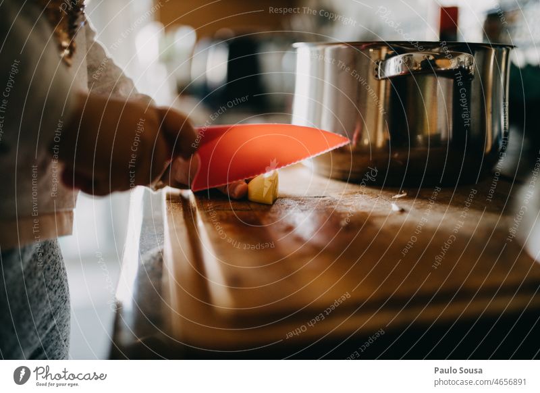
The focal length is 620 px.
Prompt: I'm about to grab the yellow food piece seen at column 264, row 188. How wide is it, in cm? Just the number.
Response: 2.6

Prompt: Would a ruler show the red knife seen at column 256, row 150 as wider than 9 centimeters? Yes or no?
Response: No.

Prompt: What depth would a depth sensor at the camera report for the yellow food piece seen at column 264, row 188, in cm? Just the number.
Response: 54.3

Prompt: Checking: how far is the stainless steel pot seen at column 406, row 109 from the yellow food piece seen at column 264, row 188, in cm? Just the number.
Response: 14.0

